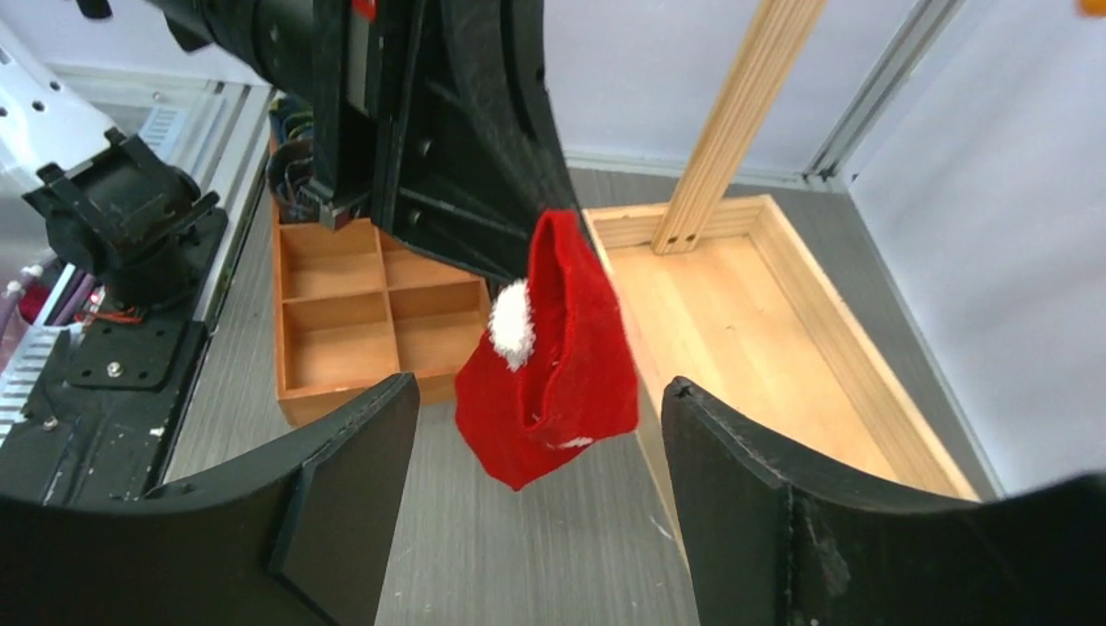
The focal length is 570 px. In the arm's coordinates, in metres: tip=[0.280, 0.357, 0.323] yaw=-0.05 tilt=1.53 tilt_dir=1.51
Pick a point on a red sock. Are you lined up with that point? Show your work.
Red sock: at (539, 411)
Going straight down, the gripper lands at: (520, 425)
Error right in the picture ≈ 0.006 m
Error up in the picture ≈ 0.004 m
Picture right, in the arm's axes = (cos(yaw), sin(yaw)) = (cos(-0.05), sin(-0.05)) = (0.999, -0.050)
Picture up, in the arm's axes = (-sin(yaw), cos(yaw)) = (0.050, 0.999)
Move = error right * picture right + error up * picture up = 0.006 * (0.999, -0.050) + 0.004 * (0.050, 0.999) = (0.006, 0.004) m
Target = tip + move = (0.280, 0.357) + (0.006, 0.004) = (0.286, 0.361) m
Length of the move = sqrt(0.006^2 + 0.004^2) = 0.007 m
Lined up (within 0.02 m)? 0.007 < 0.02, so yes
